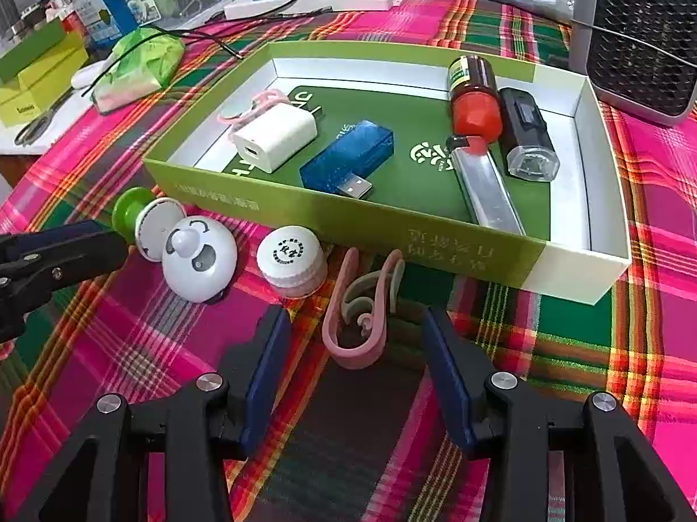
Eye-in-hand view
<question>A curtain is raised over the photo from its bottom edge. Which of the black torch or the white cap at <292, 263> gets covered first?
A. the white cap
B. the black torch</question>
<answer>A</answer>
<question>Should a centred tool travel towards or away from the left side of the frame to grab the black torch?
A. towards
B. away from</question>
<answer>B</answer>
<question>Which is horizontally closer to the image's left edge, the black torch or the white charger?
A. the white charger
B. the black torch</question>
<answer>A</answer>
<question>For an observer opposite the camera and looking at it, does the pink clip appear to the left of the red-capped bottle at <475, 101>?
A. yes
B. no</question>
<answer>B</answer>
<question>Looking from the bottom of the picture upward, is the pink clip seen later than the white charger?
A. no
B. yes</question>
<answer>A</answer>
